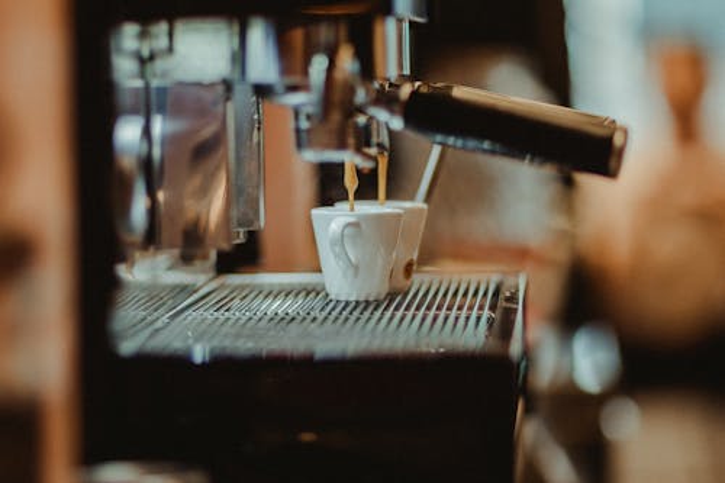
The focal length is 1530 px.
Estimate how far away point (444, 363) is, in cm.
80.7
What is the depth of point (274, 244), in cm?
115.4
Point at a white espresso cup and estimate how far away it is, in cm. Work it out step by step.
Position in the image: (357, 250)
Edges: (355, 205), (358, 299)
Apparent size = sqrt((358 - 355)^2 + (299 - 205)^2) = 94 px
Actual size ≈ 6.1 cm
Distance from the camera = focal length * actual size / apparent size = 1530 * 6.1 / 94 = 99.3 cm
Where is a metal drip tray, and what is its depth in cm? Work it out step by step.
Position in the image: (318, 318)
Edges: (112, 321), (521, 315)
Apparent size = sqrt((521 - 112)^2 + (321 - 315)^2) = 409 px
Actual size ≈ 24.5 cm
Distance from the camera = focal length * actual size / apparent size = 1530 * 24.5 / 409 = 91.7 cm
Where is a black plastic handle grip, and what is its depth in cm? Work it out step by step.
Position in the image: (516, 128)
Edges: (406, 105), (624, 148)
Apparent size = sqrt((624 - 406)^2 + (148 - 105)^2) = 222 px
Actual size ≈ 12.9 cm
Distance from the camera = focal length * actual size / apparent size = 1530 * 12.9 / 222 = 88.9 cm
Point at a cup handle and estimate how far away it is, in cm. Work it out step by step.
Position in the image: (341, 244)
Edges: (338, 218), (345, 274)
Apparent size = sqrt((345 - 338)^2 + (274 - 218)^2) = 56 px
Actual size ≈ 3.7 cm
Distance from the camera = focal length * actual size / apparent size = 1530 * 3.7 / 56 = 101.1 cm
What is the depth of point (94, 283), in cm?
87.0
